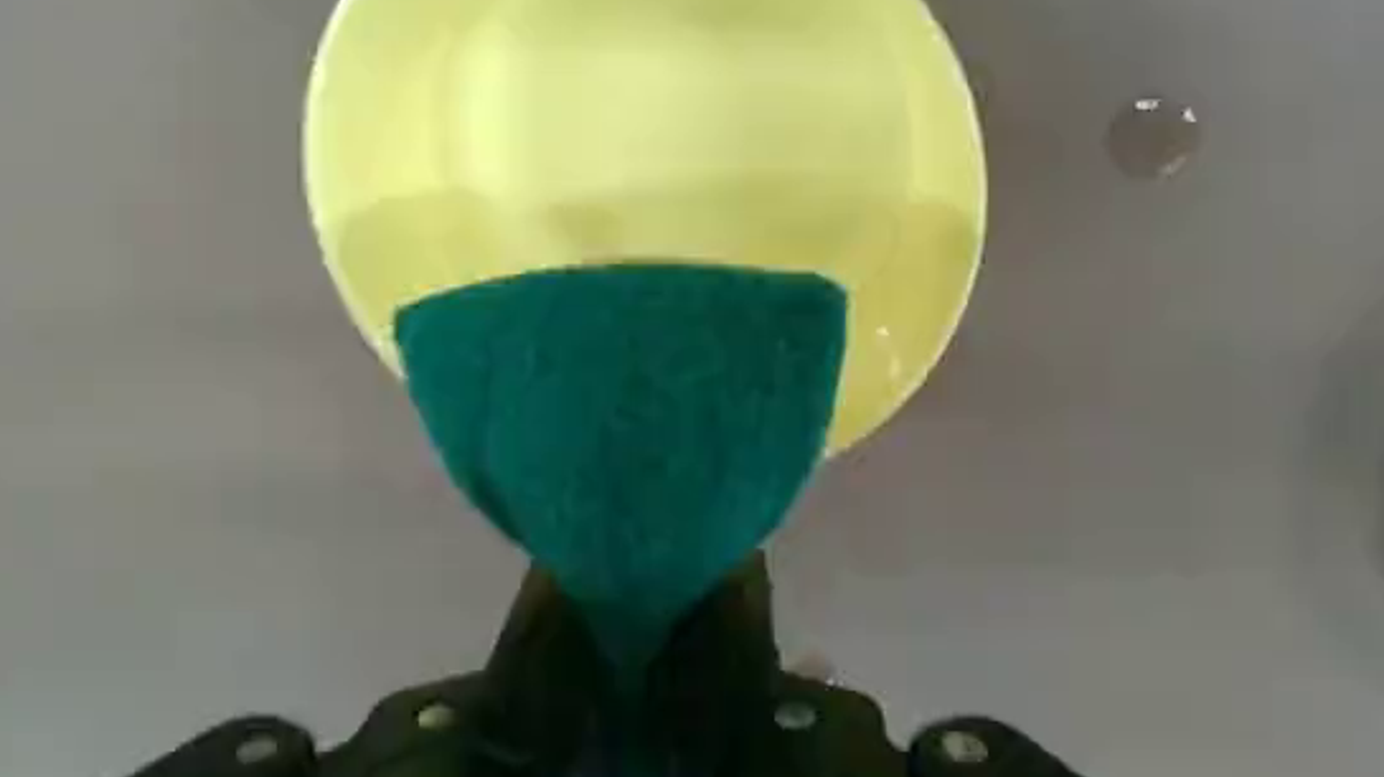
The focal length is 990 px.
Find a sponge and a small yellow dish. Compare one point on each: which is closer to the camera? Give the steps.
Sponge: pixel (620, 422), depth ≈ 13.2 cm
Small yellow dish: pixel (648, 57), depth ≈ 19.8 cm
Compare the depths: 13.2 < 19.8
Closer: sponge
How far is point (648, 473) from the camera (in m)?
0.130
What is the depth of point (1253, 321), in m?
0.212
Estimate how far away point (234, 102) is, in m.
0.220
